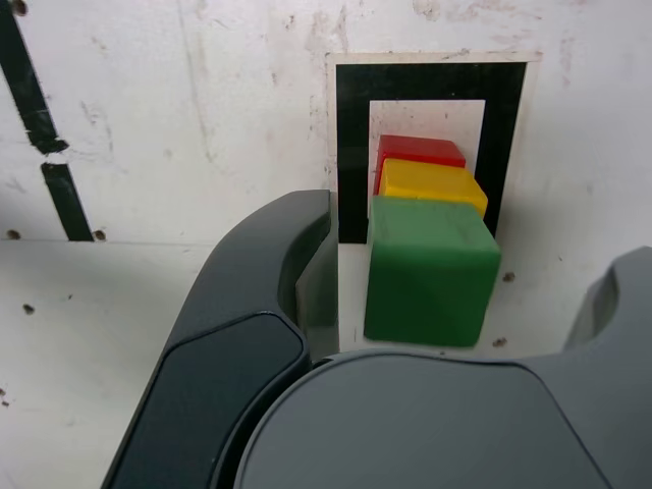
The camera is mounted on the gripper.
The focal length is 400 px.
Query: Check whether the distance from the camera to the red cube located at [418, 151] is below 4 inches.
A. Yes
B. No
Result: B
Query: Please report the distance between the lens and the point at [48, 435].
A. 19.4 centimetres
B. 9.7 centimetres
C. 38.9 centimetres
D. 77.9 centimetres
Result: C
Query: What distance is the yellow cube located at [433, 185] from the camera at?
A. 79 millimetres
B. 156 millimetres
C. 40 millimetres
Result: B
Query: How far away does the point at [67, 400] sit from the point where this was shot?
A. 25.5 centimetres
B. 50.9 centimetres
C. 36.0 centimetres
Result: C
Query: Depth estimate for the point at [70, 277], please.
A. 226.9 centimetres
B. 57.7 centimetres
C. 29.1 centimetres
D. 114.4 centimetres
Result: C
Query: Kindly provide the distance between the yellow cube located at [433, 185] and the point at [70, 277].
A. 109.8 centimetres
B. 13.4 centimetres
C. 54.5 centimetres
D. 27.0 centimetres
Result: D
